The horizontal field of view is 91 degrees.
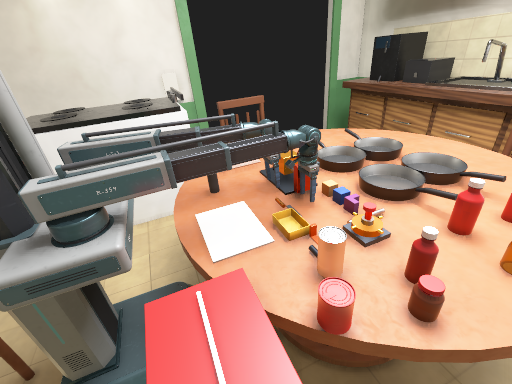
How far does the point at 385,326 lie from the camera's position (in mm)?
528

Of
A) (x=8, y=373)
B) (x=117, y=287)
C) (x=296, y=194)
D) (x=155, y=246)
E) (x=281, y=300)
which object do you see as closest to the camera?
(x=281, y=300)

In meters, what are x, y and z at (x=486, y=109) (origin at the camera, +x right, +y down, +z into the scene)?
(1.698, -0.608, 1.844)

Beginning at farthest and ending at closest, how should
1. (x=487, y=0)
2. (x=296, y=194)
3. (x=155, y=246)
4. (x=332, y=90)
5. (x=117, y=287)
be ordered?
(x=332, y=90) > (x=487, y=0) > (x=155, y=246) > (x=117, y=287) > (x=296, y=194)

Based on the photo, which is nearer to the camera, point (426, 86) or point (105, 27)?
point (426, 86)

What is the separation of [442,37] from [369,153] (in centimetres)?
220.2

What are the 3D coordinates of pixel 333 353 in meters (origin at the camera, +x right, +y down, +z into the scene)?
(0.357, 0.744, 1.153)

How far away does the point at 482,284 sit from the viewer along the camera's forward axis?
1.955 ft

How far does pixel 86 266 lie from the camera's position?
1.928ft

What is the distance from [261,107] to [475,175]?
5.817 feet

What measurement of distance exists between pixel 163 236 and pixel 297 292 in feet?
5.74

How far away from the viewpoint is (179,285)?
1.31 meters

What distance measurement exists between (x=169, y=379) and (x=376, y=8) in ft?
13.44

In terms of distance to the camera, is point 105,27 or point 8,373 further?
point 105,27

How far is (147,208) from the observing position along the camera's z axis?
2.29m

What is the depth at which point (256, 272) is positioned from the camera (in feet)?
2.26

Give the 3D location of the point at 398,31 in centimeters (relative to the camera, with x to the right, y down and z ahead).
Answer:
(162.3, -182.8, 285.1)

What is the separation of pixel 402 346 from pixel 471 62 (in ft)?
9.50

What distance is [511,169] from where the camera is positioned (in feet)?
3.51

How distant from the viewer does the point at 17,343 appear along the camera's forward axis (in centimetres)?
138.4

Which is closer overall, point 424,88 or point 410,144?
point 410,144

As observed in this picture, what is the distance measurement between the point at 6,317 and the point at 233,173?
168.4cm

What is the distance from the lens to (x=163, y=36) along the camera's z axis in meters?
2.57
